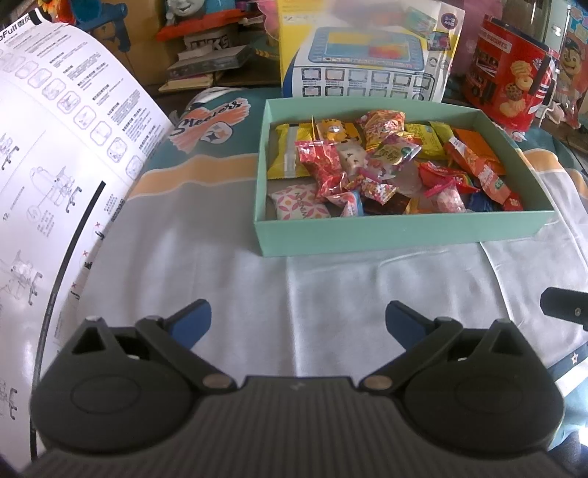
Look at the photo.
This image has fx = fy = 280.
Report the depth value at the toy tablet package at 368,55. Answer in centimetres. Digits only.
38.3
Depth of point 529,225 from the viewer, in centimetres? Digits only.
26.1
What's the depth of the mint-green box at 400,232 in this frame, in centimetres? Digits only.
26.1
